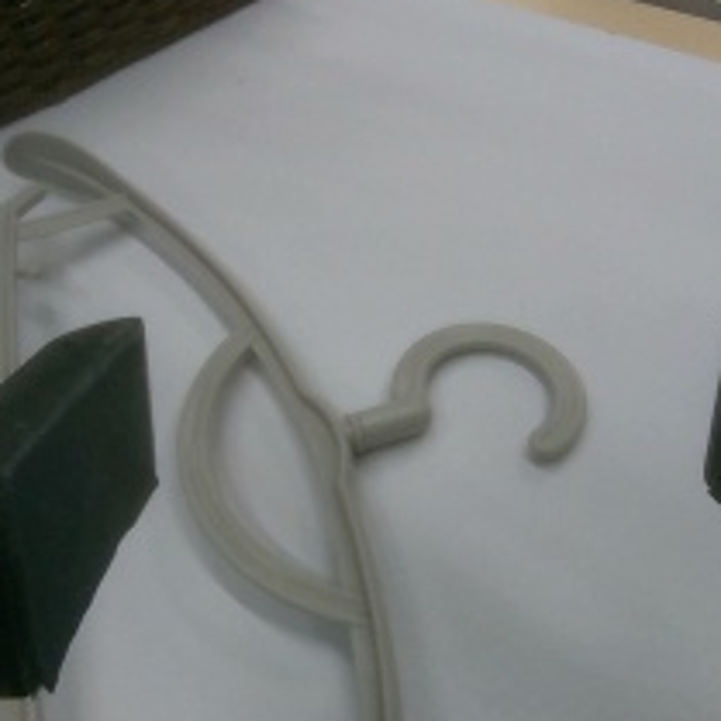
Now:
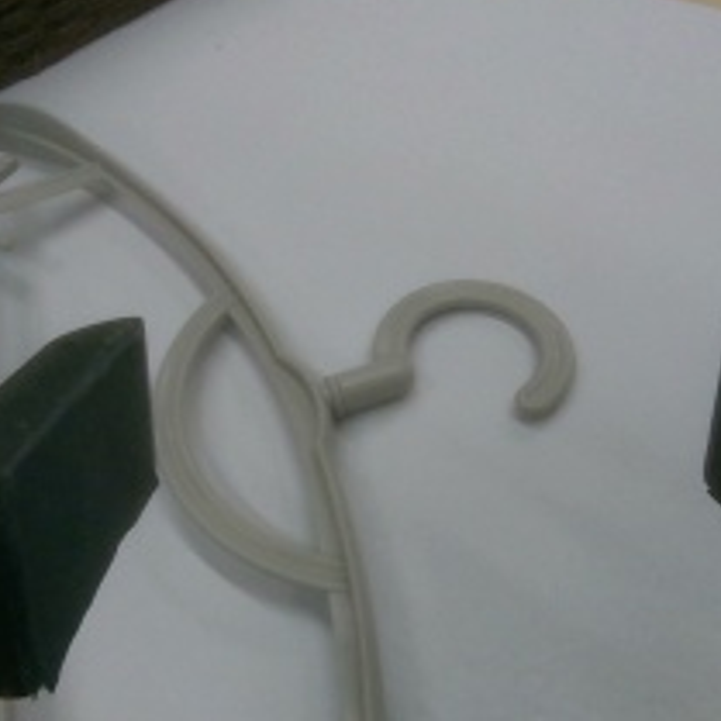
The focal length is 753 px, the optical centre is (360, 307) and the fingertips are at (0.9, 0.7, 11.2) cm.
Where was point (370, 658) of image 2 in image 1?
[390, 692]
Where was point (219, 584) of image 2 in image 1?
[243, 616]
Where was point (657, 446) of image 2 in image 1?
[665, 488]
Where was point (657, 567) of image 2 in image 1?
[665, 604]
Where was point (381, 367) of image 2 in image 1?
[399, 406]
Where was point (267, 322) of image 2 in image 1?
[289, 358]
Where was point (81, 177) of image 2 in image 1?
[107, 208]
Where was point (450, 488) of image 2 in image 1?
[466, 526]
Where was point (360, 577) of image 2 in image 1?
[380, 612]
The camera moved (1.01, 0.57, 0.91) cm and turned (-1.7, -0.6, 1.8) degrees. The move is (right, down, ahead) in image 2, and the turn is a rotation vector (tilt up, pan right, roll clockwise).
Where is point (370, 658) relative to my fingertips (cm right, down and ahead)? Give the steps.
In image 1: (390, 692)
Lens distortion: small
With the camera's turn undone = (390, 692) rotated by (1.7, 0.6, -1.8) degrees = (409, 663)
Parallax in x = 409 − 370 = 39 px
Pixels from centre = 409 − 360 = 49 px
Depth = (focal length × move right − pixels from centre × move ahead) ÷ parallax = (753 × 1.01 − 49 × 0.91) ÷ 39 = (760.53 − 44.59) ÷ 39 = 715.94 ÷ 39 = 18.4 cm
Right of the camera = (x − centre x) × depth ÷ focal length = (370 − 360) × 18.4 ÷ 753 = 0.2 cm
Down from the camera = (y − centre y) × depth ÷ focal length = (658 − 307) × 18.4 ÷ 753 = 8.6 cm
Offset = (right, down, depth) − fingertips = (0.2, 8.6, 18.4) − (0.9, 0.7, 11.2) = (-0.7, 7.9, 7.2) cm
Between the fingers? no
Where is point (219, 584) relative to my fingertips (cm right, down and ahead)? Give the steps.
In image 1: (243, 616)
Lens distortion: small
With the camera's turn undone = (243, 616) rotated by (1.7, 0.6, -1.8) degrees = (262, 593)
Parallax in x = 262 − 219 = 43 px
Pixels from centre = 262 − 360 = -98 px
Depth = (focal length × move right − pixels from centre × move ahead) ÷ parallax = (753 × 1.01 − (-98) × 0.91) ÷ 43 = (760.53 − (-89.18)) ÷ 43 = 849.71 ÷ 43 = 19.8 cm
Right of the camera = (x − centre x) × depth ÷ focal length = (219 − 360) × 19.8 ÷ 753 = -3.7 cm
Down from the camera = (y − centre y) × depth ÷ focal length = (584 − 307) × 19.8 ÷ 753 = 7.3 cm
Offset = (right, down, depth) − fingertips = (-3.7, 7.3, 19.8) − (0.9, 0.7, 11.2) = (-4.6, 6.6, 8.6) cm
Between the fingers? no
